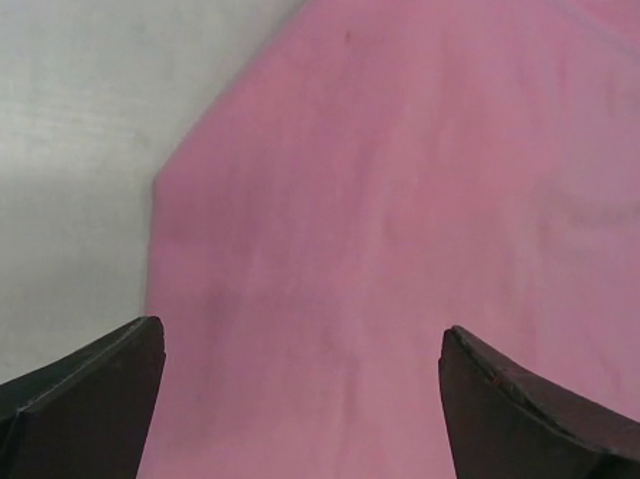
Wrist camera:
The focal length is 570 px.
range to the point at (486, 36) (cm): 32.5
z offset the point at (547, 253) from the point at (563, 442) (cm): 29.1
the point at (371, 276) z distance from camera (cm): 30.6
